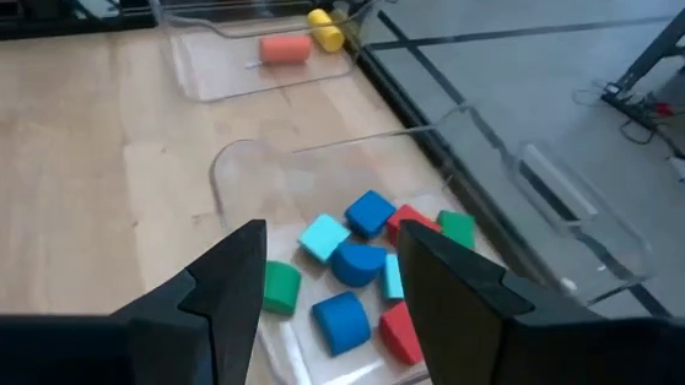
How should I move, left or right, to get my gripper in line with the blue block near x=339, y=315? Use a full sentence.
Horizontally, the blue block near x=339, y=315 is offset from the gripper to the right.

Looking at the gripper, is the red block near x=397, y=330 off to its left or its right? Use a full sentence.
To grasp the red block near x=397, y=330, the jaws have to slide right.

On the wrist camera, does the arm need to shift up or down to be pointed dead at the blue block near x=339, y=315? Use a full sentence.
To point straight at the blue block near x=339, y=315, the robot's hand shifts in its camera picture down.

Please tell me if, in the camera image, the end effector must shift up or down to be aimed at the red block near x=397, y=330. Use a full sentence.
For the fingers to point right at the red block near x=397, y=330, the wrist-cam view says move down.

Estimate how much forward motion is left before the fingertips draw level with the red block near x=397, y=330. Use a full sentence.
For the fingertips to be even with the red block near x=397, y=330, the arm must advance 12.5 cm.

